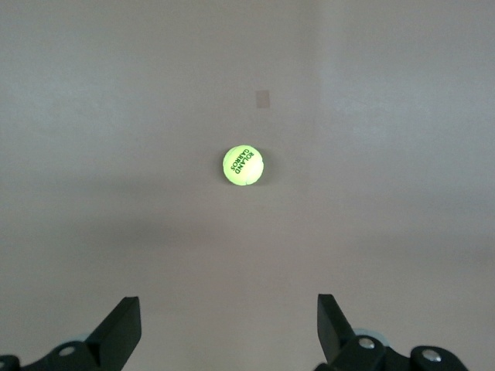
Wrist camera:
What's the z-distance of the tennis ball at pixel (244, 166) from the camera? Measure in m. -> roughly 0.484 m
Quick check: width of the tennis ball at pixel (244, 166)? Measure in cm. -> roughly 6.9 cm
